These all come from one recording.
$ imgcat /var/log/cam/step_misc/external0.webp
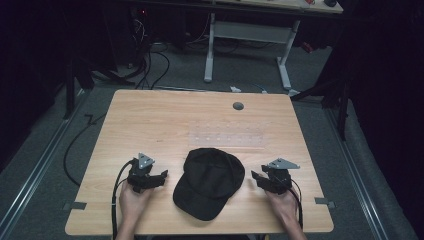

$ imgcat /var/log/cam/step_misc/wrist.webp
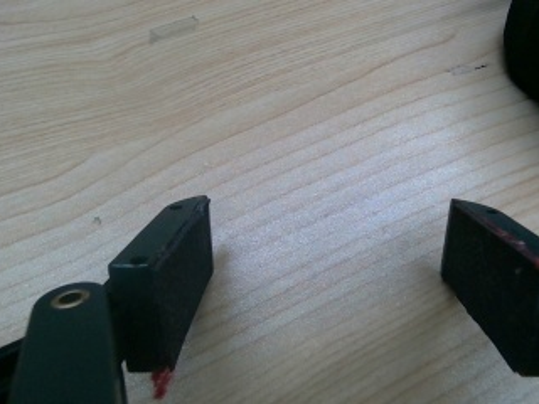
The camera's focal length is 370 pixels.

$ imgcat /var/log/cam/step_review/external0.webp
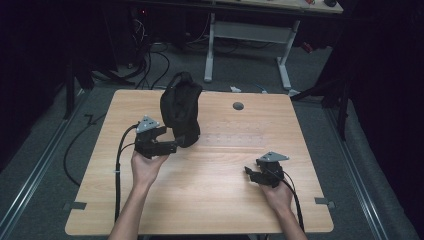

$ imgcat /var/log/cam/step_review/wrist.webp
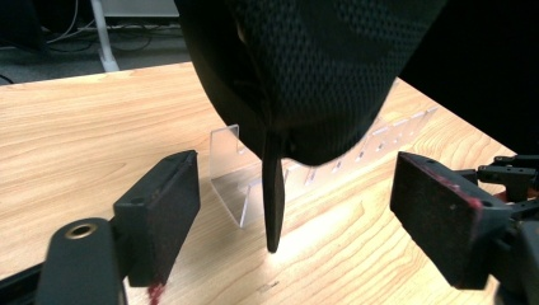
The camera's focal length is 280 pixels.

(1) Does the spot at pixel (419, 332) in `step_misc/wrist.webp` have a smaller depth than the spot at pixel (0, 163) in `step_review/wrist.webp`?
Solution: Yes
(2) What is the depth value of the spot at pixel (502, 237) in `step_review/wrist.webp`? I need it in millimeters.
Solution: 66
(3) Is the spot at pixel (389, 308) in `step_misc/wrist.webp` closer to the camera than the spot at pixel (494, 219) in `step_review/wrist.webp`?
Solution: No
